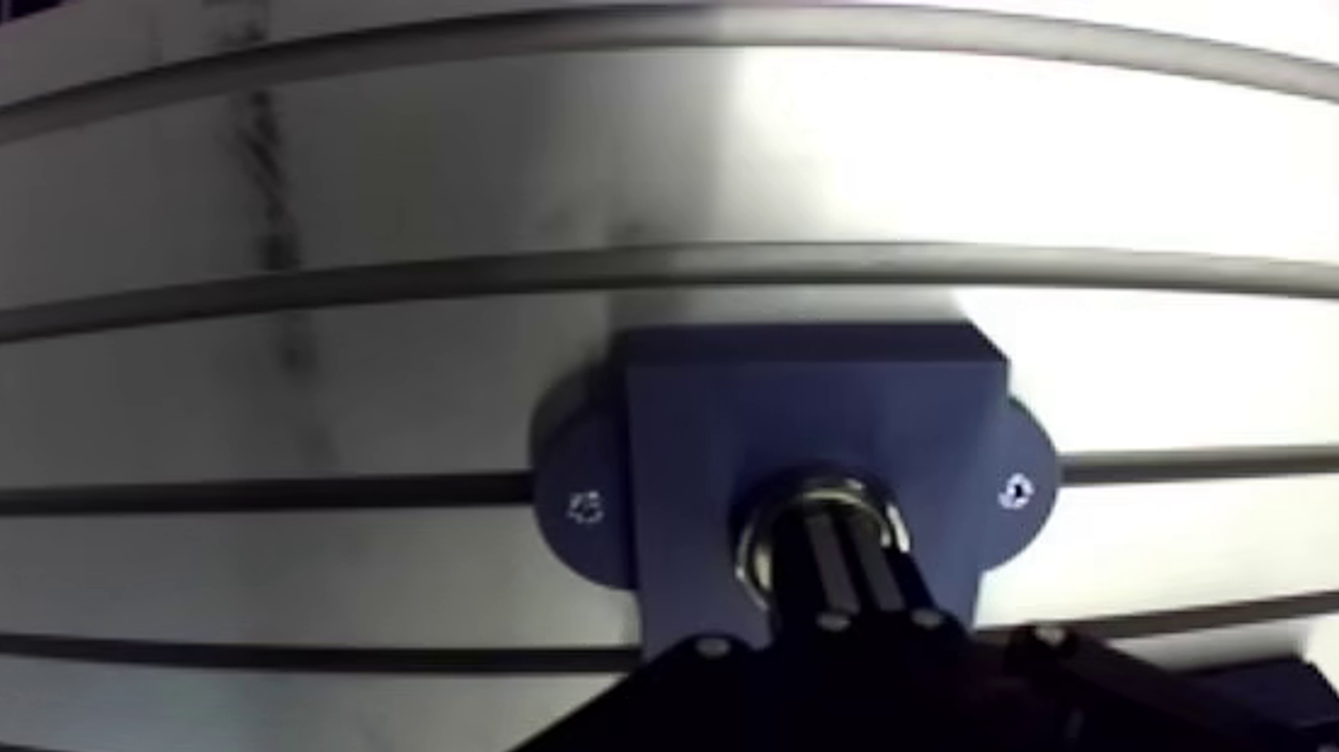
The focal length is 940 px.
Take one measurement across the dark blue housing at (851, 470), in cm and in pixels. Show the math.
Physical size ≈ 11.7 cm
Edge pixels: (532, 502), (1053, 450)
Size in the image = sqrt((1053 - 532)^2 + (502 - 450)^2) = 524 px
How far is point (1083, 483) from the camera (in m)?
0.214
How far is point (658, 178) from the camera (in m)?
0.180
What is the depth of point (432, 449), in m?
0.206
